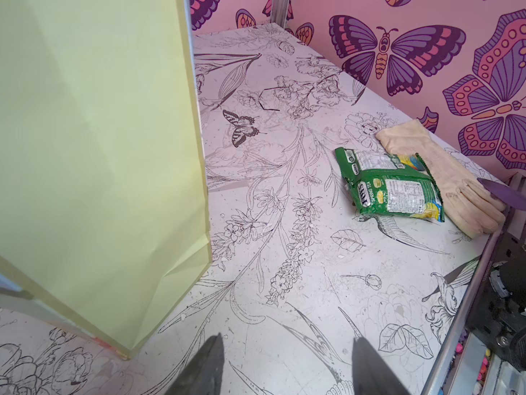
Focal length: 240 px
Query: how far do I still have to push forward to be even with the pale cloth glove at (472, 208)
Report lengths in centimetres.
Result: 30.8cm.
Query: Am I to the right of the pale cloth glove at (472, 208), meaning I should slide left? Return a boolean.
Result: False
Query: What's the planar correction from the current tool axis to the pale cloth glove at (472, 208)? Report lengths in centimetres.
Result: Right: 31.2cm / down: 9.3cm.
